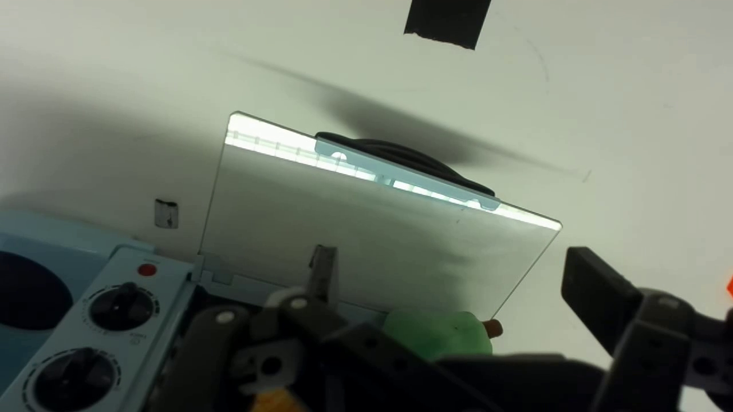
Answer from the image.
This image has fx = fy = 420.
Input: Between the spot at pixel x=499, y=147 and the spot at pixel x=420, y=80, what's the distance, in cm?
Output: 8.4
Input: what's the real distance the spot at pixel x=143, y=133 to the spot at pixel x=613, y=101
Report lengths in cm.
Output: 34.6
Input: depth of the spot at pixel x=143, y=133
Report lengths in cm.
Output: 30.7
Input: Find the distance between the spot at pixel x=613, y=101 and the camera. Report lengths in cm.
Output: 31.0
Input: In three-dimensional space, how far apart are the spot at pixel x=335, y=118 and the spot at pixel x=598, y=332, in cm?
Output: 22.4
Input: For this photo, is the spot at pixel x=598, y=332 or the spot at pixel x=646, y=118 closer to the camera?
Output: spot at pixel x=598, y=332
